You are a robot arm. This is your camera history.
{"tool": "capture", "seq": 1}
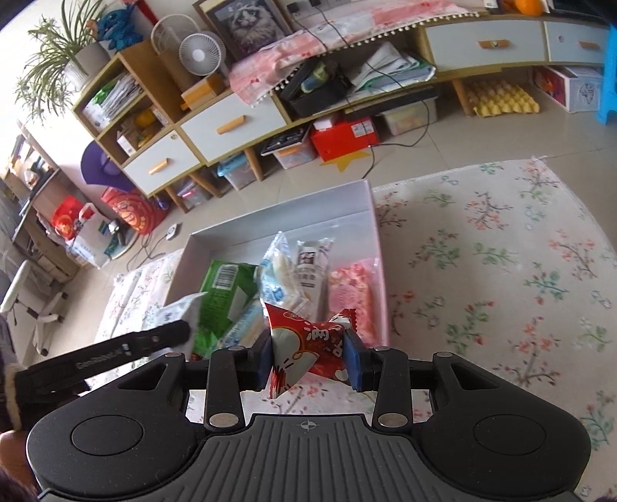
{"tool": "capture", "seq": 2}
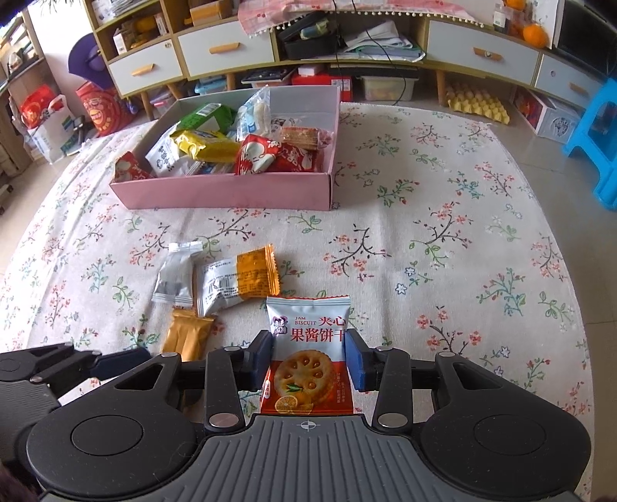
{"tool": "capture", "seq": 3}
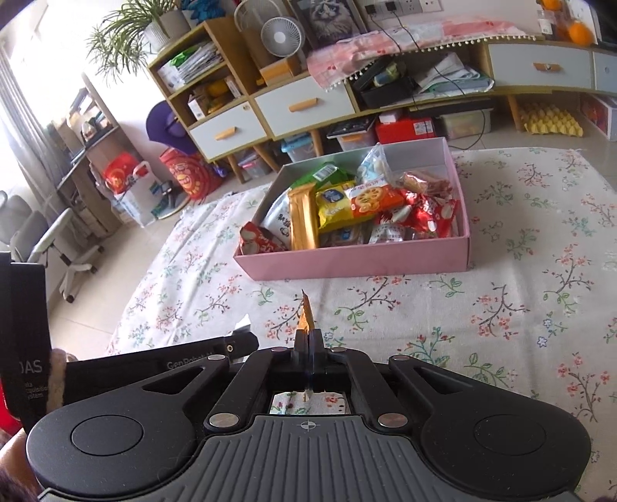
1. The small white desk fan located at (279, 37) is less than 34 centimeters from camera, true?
No.
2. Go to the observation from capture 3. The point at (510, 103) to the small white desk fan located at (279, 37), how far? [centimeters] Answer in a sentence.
As the crow flies, the point at (510, 103) to the small white desk fan located at (279, 37) is 89.1 centimeters.
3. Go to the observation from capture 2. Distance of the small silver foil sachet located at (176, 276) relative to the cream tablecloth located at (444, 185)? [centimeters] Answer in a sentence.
The small silver foil sachet located at (176, 276) lies at a distance from the cream tablecloth located at (444, 185) of about 26.5 centimeters.
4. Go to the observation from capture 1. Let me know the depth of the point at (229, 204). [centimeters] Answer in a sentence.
The point at (229, 204) sits 111.9 centimeters from the camera.
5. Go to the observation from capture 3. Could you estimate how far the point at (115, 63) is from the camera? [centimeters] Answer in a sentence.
Seen from the camera, the point at (115, 63) lies at a depth of 84.6 centimeters.
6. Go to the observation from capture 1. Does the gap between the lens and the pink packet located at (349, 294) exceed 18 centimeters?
Yes.
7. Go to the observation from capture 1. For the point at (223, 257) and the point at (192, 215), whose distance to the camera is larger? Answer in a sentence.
When the point at (223, 257) and the point at (192, 215) are compared by camera distance, the farther is the point at (192, 215).
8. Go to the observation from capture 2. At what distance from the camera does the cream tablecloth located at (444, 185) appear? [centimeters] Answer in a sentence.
Measured from the camera, the cream tablecloth located at (444, 185) is 26.3 centimeters away.
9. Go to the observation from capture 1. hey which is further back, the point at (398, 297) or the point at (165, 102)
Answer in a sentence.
Measured from the camera, the farther of the point at (398, 297) and the point at (165, 102) is the point at (165, 102).
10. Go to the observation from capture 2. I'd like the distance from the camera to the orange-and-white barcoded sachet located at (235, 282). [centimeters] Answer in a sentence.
The depth at the orange-and-white barcoded sachet located at (235, 282) is 20.8 centimeters.
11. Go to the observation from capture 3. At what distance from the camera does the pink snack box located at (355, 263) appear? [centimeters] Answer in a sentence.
The distance between the lens and the pink snack box located at (355, 263) is 26.6 centimeters.
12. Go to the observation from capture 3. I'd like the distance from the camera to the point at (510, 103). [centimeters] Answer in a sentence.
In camera coordinates, the point at (510, 103) has a depth of 72.3 centimeters.
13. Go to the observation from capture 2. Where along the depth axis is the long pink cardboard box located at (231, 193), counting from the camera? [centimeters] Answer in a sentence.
The long pink cardboard box located at (231, 193) is at a depth of 25.0 centimeters.
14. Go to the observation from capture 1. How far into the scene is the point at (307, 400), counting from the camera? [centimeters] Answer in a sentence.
Looking through the camera, the point at (307, 400) is about 21.7 centimeters away.
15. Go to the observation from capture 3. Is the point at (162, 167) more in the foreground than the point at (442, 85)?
No.
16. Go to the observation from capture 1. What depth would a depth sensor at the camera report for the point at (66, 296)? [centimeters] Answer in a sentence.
The point at (66, 296) is at a depth of 161.3 centimeters.
